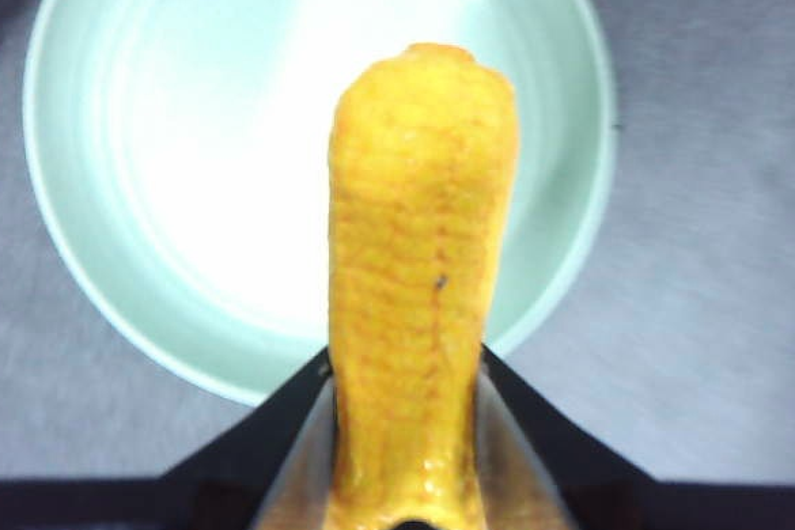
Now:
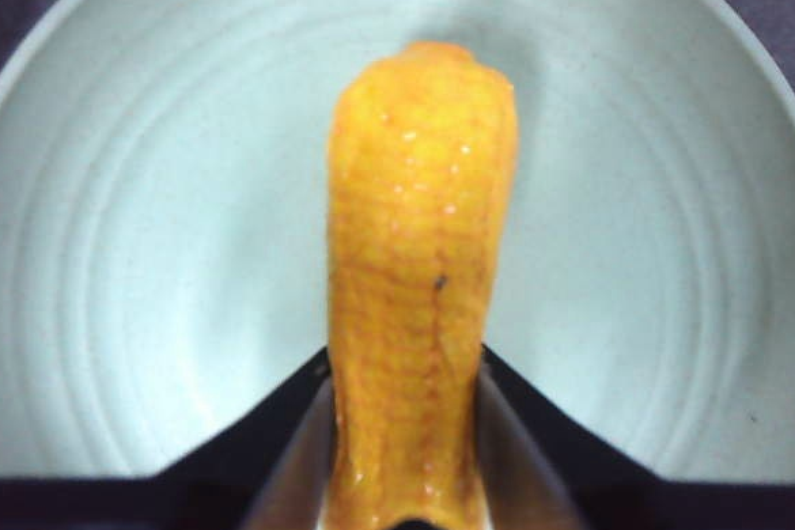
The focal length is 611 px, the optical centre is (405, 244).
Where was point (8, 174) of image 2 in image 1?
[70, 34]
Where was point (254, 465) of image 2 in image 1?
on the gripper
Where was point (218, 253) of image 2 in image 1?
[211, 96]
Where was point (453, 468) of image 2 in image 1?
moved
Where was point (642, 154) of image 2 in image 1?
[501, 30]
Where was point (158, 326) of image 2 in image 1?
[172, 147]
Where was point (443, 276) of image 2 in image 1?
moved
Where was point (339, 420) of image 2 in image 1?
moved
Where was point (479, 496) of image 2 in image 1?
moved
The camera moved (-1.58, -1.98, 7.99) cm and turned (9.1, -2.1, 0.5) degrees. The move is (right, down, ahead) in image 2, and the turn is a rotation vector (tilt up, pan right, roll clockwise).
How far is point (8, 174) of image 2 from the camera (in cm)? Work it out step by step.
Same point in image 1: (70, 34)
Lens distortion: small
Corrected for the turn = (70, 34) rotated by (-9.1, 2.1, -0.5) degrees = (110, 143)
Disparity in x = 110 − 8 = 102 px
Pixels from centre = 110 − 405 = -295 px
Depth = (focal length × move right − pixels from centre × move ahead) ÷ disparity = (611 × (-1.58) − (-295) × 7.99) ÷ 102 = (-965.38 − (-2357.05)) ÷ 102 = 1391.67 ÷ 102 = 13.6 cm
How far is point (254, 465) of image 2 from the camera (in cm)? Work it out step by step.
Same point in image 1: it moves with the camera, so can't triangulate
Depth ≈ 8.3 cm
